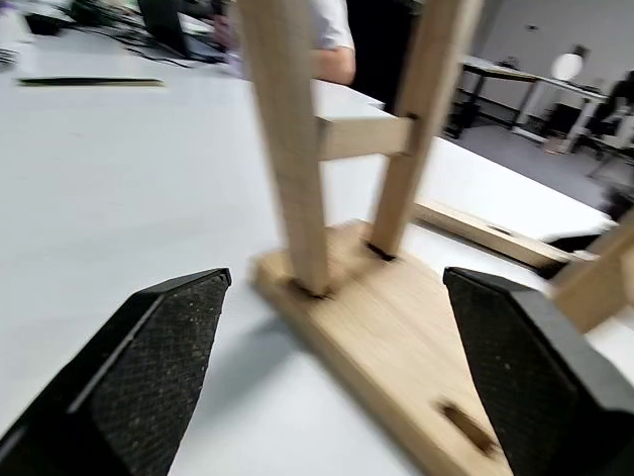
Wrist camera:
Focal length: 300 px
Input: Relative to the surface at (262, 128), how far back does the surface at (432, 137) sit, in cm? Number only.
Output: 7.0
Input: how far the surface at (151, 334) from the surface at (498, 250)
Give it in cm. Number only.
Output: 39.6
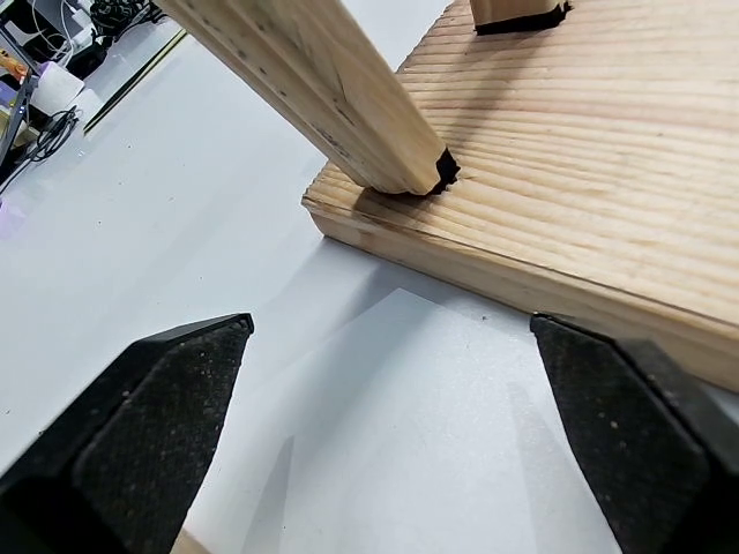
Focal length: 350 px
Input: Relative to the surface at (170, 389), how far back does the surface at (373, 300) sit, in cm? Number only.
Output: 8.5
Input: how far the surface at (170, 389) from the surface at (404, 503)
Give it in cm. Number only.
Output: 7.4
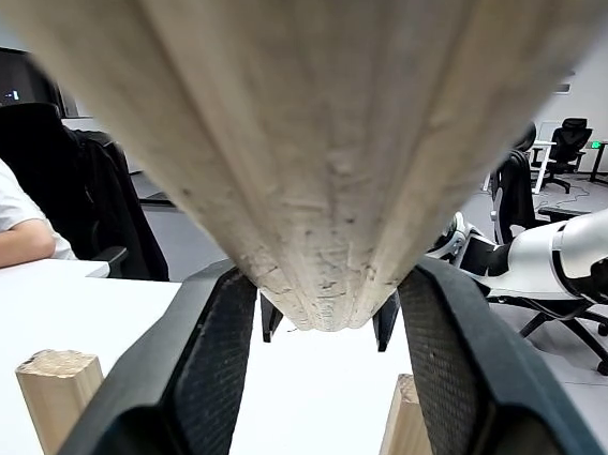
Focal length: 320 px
Input: Relative to the surface at (475, 93), how far back does the surface at (240, 270) sit, in cm? Number only.
Output: 4.1
Input: how far the surface at (573, 296) from the surface at (240, 270)
Give it in cm. Number only.
Output: 36.0
